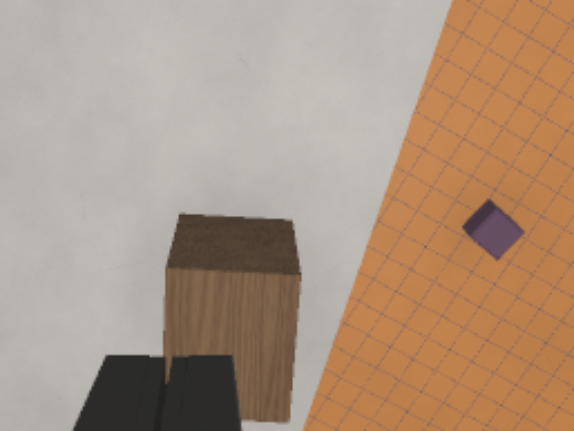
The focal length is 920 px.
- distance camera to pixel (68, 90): 18.8 inches
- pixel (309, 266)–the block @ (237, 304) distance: 3.9 inches
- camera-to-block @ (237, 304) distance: 16.5 inches
